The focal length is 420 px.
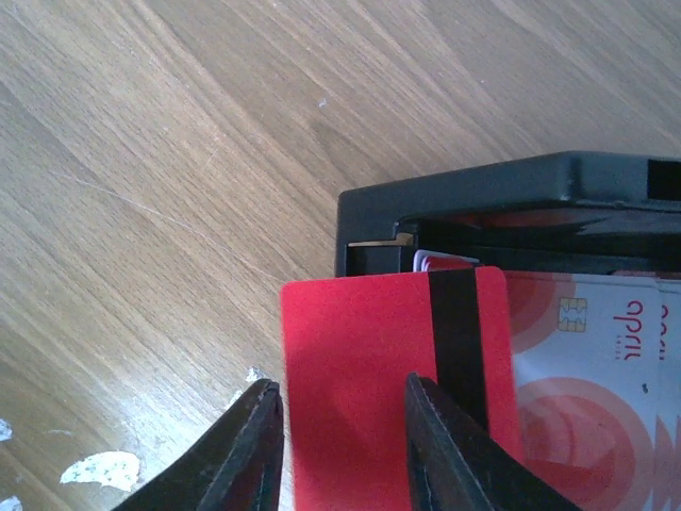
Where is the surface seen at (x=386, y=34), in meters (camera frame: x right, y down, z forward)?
(0.016, -0.081, 0.150)

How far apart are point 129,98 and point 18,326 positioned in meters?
0.090

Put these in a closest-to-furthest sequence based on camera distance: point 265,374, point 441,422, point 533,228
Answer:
point 441,422, point 533,228, point 265,374

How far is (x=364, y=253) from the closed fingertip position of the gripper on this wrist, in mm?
38

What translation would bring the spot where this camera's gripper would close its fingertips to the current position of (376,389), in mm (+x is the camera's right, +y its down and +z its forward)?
(7, -3, -1)

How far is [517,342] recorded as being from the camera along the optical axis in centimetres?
13.7

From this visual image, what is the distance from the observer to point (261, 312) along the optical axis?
147 mm

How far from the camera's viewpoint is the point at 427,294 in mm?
95

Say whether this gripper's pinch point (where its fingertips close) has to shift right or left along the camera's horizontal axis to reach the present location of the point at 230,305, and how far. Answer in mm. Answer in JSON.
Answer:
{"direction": "left", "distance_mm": 40}

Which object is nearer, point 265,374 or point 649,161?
point 649,161

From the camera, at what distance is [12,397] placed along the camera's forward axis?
14.5 cm

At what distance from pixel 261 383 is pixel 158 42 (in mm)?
131

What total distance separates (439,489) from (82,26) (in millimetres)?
183

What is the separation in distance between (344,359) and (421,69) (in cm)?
11.0

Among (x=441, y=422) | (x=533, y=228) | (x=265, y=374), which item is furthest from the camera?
(x=265, y=374)

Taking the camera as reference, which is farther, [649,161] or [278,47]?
[278,47]

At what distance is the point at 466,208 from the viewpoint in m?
0.088

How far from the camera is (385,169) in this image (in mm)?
149

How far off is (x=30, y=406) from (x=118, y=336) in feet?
0.129

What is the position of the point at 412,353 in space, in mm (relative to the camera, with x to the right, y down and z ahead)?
(16, 22, 95)

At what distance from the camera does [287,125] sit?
14.9 cm

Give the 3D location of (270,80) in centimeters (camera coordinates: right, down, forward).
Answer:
(-2.6, -6.4, 14.9)

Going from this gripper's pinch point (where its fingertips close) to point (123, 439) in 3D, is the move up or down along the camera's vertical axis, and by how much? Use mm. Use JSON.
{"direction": "down", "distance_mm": 31}

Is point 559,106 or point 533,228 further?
point 559,106

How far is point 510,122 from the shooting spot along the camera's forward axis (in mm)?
150

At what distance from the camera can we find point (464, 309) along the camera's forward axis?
0.095 meters

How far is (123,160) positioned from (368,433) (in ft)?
0.408
